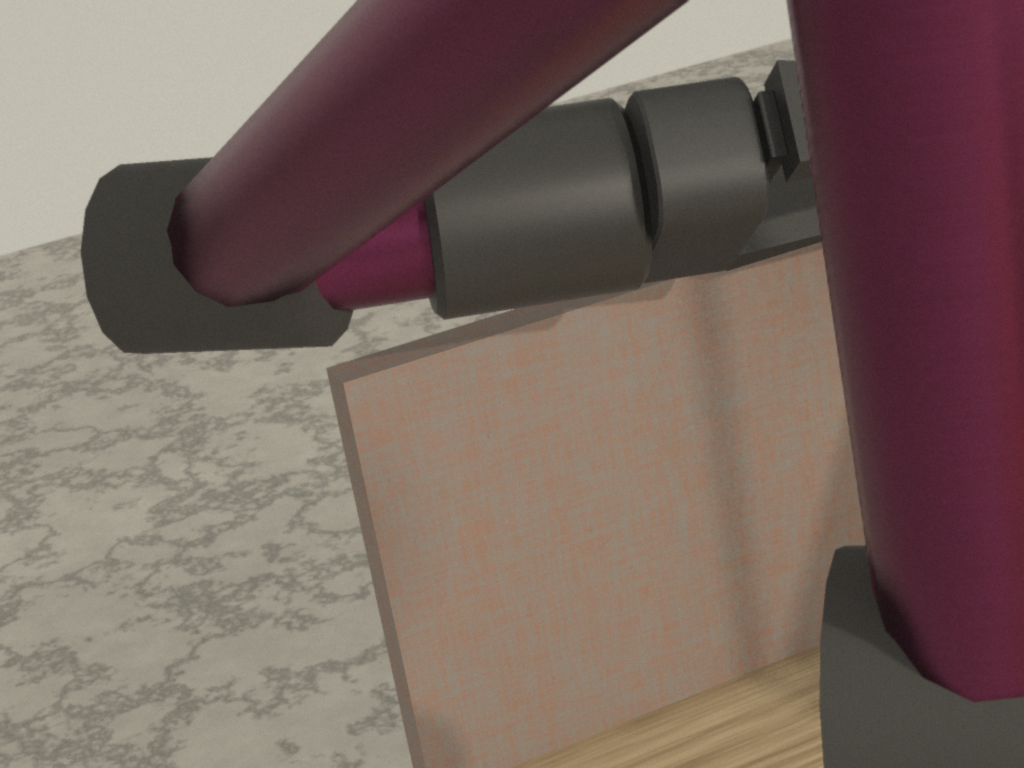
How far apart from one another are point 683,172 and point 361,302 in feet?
0.397

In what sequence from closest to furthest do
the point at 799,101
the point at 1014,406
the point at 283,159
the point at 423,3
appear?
1. the point at 1014,406
2. the point at 423,3
3. the point at 283,159
4. the point at 799,101

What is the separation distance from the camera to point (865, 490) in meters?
0.399

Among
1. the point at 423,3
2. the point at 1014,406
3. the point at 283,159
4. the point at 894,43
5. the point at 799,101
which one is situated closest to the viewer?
the point at 894,43

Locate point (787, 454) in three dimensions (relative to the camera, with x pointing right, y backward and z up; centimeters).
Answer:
(11.7, -79.4, -3.0)

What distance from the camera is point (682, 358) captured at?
2.487 feet

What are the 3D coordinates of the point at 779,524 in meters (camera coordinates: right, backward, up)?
(0.115, -0.803, -0.060)

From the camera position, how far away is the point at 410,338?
11.904 ft

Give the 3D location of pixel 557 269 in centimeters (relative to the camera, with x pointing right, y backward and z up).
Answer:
(1.6, -64.7, 4.0)

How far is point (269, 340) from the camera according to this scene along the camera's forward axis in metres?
0.639

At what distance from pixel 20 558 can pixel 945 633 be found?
2749 mm

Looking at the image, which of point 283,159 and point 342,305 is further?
point 342,305

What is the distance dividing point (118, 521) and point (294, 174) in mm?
2625

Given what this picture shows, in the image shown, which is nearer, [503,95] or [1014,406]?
[1014,406]

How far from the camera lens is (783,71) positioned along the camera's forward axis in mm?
621

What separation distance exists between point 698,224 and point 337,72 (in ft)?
0.635

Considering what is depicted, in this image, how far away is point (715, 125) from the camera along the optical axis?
63.2 centimetres

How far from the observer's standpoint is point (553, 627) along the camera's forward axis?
771mm

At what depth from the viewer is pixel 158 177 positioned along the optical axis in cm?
64.2

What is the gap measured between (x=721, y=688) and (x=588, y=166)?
277mm

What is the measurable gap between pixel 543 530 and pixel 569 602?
1.43 inches

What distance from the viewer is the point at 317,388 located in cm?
346.6

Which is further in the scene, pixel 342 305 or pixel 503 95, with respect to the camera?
pixel 342 305
